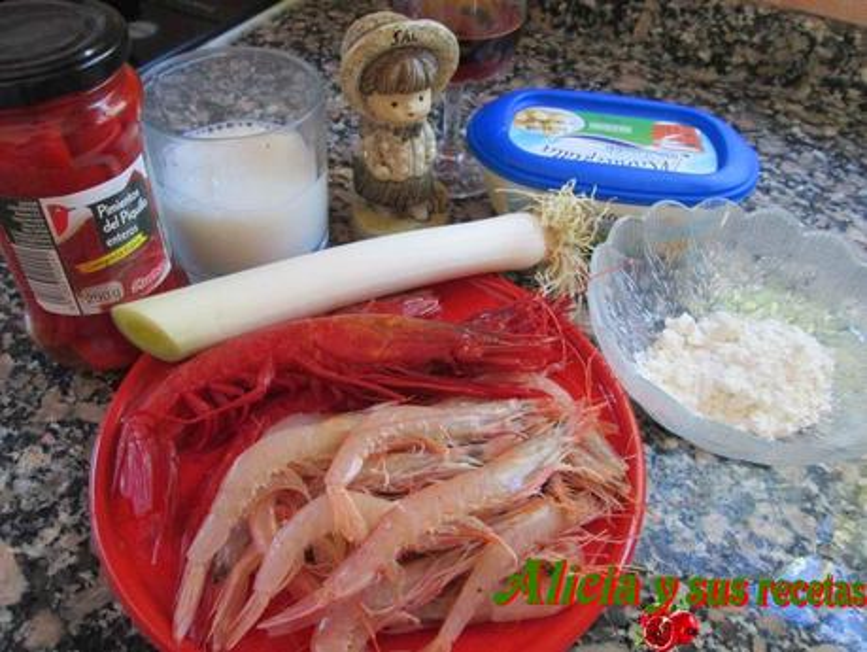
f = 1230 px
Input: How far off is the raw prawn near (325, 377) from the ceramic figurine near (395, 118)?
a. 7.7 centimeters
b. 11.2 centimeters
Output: b.
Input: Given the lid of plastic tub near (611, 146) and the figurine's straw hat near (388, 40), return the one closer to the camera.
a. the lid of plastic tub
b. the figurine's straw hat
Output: b.
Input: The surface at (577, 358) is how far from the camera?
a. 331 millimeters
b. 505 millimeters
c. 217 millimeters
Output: b.
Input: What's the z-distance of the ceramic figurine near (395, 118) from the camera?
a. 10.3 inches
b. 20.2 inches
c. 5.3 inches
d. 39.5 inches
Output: b.
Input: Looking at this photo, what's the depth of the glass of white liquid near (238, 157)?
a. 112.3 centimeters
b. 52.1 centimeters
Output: b.
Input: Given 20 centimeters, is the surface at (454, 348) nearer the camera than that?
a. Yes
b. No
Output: b.
